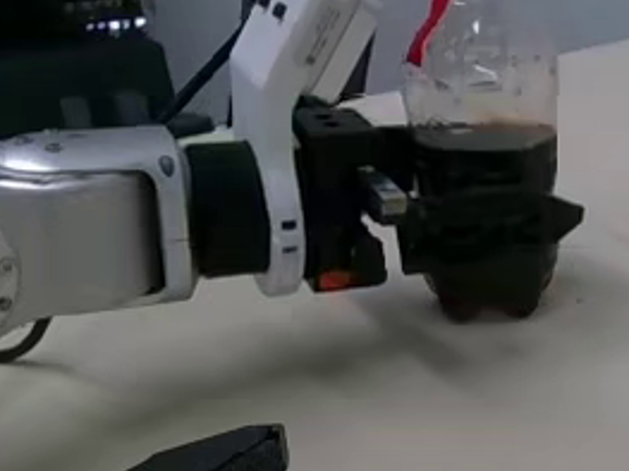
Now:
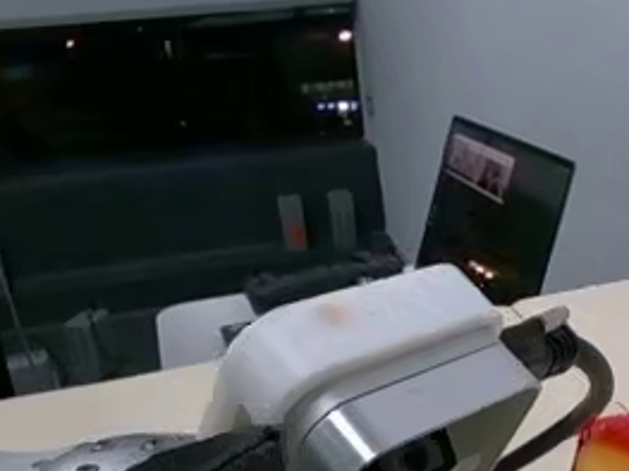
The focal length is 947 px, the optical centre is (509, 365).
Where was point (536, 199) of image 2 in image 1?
hidden
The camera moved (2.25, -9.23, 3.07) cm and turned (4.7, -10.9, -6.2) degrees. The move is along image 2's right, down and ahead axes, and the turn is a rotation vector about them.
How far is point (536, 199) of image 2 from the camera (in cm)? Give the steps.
Same point in image 1: hidden, so can't triangulate
Depth ≈ 88.5 cm
